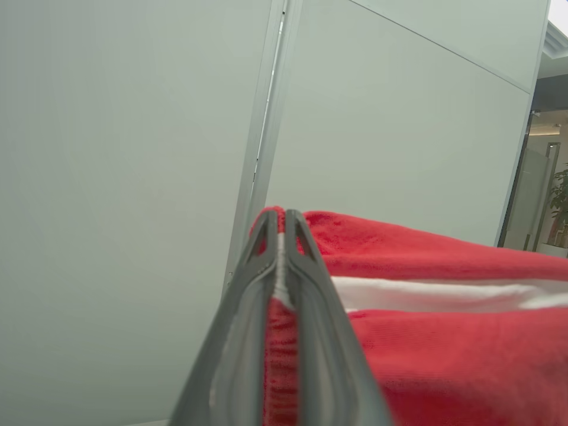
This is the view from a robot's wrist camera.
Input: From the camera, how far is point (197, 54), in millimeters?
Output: From where the picture was taken, point (197, 54) is about 548 mm away.
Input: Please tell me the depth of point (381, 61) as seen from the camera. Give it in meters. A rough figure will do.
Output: The z-distance from the camera to point (381, 61) is 0.73 m.
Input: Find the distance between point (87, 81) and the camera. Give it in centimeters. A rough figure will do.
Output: From the lens, point (87, 81) is about 48 cm away.
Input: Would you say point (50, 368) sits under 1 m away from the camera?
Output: yes
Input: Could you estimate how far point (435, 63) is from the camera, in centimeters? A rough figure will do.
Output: The camera is separated from point (435, 63) by 79 cm.
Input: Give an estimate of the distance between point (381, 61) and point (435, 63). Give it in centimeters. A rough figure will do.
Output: The vector from point (381, 61) to point (435, 63) has a length of 18 cm.
